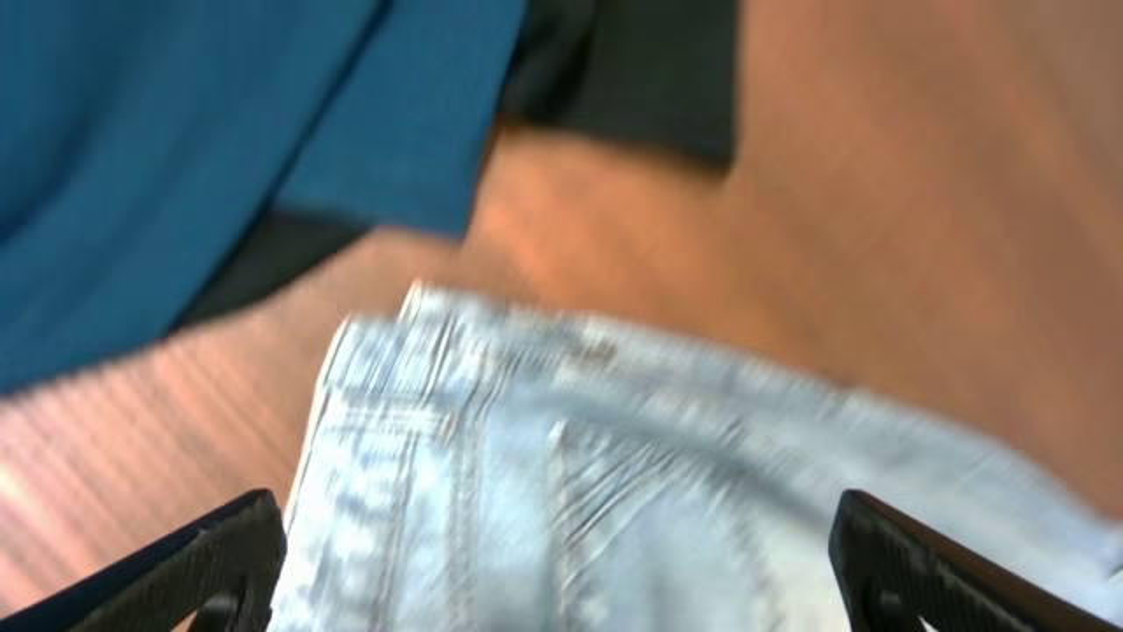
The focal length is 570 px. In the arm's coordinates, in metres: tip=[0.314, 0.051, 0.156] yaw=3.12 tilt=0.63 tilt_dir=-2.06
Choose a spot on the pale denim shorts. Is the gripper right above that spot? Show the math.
Pale denim shorts: pixel (574, 473)
Going straight down, the gripper lands at: (441, 427)
Offset right in the image: about 0.064 m
Offset up in the image: about -0.023 m
Image right, in the arm's axes = (cos(yaw), sin(yaw)) = (cos(3.12), sin(3.12)) = (-1.000, 0.022)
Image up, in the arm's axes = (-sin(yaw), cos(yaw)) = (-0.022, -1.000)
Move = offset right * image right + offset up * image up = 0.064 * (-1.000, 0.022) + (-0.023) * (-0.022, -1.000) = (-0.063, 0.024) m
Target = tip + move = (0.314, 0.051) + (-0.063, 0.024) = (0.251, 0.075) m
Length of the move = sqrt((-0.063)^2 + 0.024^2) = 0.067 m
Lined up (within 0.02 m)? 0.067 >= 0.02, so no
